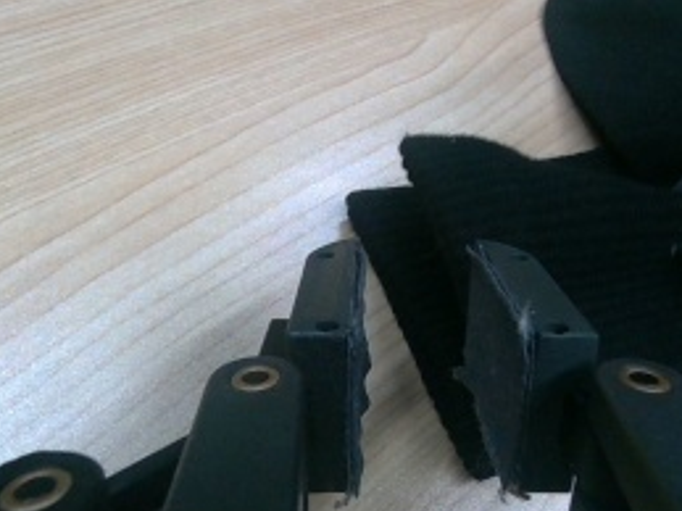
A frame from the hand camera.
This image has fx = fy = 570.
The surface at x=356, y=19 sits 19.4 centimeters from the camera.
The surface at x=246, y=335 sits 13.0 centimeters from the camera.
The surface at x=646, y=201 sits 12.9 centimeters from the camera.
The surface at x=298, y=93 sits 17.2 centimeters from the camera.
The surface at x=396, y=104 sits 17.6 centimeters from the camera.
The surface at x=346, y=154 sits 16.3 centimeters from the camera.
